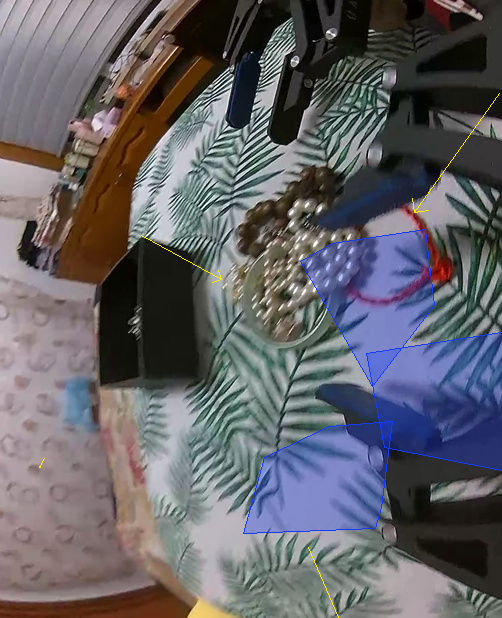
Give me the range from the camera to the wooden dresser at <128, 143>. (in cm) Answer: 110.7 centimeters.
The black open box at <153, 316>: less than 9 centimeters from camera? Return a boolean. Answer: False
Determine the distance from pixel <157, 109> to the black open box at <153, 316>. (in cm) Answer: 123.5 centimeters.
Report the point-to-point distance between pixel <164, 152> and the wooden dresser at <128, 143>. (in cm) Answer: 101.2 centimeters.
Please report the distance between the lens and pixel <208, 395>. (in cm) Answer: 23.2 centimeters.
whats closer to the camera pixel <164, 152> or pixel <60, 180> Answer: Pixel <164, 152>.
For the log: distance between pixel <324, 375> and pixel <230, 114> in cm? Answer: 18.8 centimeters.
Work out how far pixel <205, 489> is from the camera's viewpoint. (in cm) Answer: 21.9 centimeters.
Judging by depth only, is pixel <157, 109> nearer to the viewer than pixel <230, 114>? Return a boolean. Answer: False
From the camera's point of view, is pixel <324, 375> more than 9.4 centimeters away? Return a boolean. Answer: True
